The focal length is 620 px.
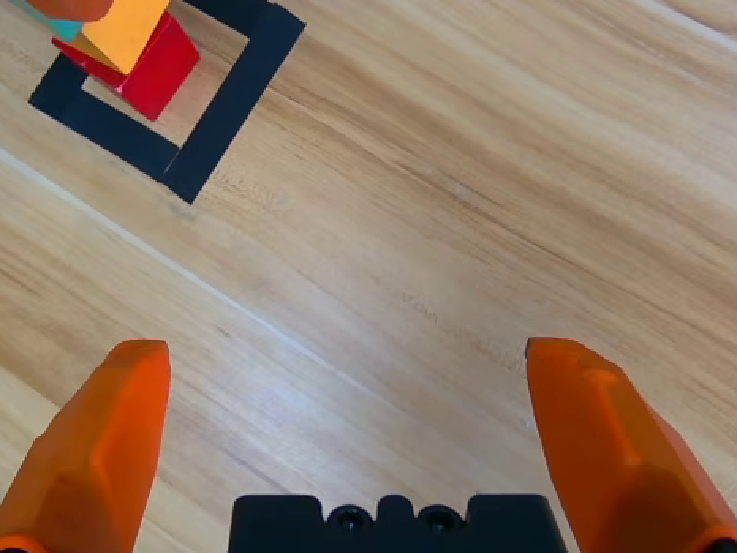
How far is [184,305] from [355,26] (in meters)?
0.155

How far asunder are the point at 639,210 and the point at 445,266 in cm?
8.9

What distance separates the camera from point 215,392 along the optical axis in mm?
287

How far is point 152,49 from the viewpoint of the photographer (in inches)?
10.41

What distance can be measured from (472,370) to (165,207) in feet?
0.540

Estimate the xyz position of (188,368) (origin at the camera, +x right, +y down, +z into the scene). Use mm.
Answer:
(-86, 44, 289)

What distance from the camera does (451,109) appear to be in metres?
0.296

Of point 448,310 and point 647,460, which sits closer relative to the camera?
point 647,460

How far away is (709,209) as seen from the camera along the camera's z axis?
286mm

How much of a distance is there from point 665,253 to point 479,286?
0.082m

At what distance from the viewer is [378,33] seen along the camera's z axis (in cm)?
30.1

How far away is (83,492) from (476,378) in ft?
0.697

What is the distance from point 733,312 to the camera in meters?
0.281

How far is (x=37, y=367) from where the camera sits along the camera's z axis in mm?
292

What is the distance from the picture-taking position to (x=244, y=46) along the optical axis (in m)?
0.303

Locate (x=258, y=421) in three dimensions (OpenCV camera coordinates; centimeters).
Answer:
(-5.2, 6.8, 28.5)

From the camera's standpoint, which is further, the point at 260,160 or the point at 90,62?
the point at 260,160

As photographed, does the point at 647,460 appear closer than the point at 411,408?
Yes

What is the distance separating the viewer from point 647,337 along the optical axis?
28.2 cm

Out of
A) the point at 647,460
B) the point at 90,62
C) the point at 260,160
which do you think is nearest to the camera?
the point at 647,460

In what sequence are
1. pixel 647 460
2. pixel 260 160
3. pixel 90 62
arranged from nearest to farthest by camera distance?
pixel 647 460 → pixel 90 62 → pixel 260 160

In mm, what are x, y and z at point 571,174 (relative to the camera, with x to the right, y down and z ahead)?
(91, -45, 290)

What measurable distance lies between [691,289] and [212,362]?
219 millimetres
